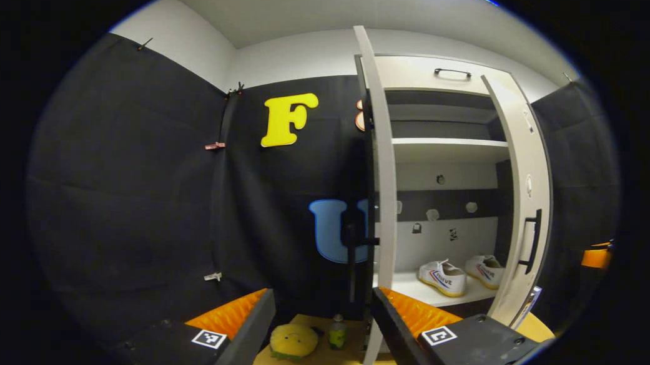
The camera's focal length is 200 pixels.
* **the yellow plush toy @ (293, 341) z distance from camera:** 17.8 inches
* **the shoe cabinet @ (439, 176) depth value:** 25.3 inches
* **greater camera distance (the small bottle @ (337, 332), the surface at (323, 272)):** the surface at (323, 272)
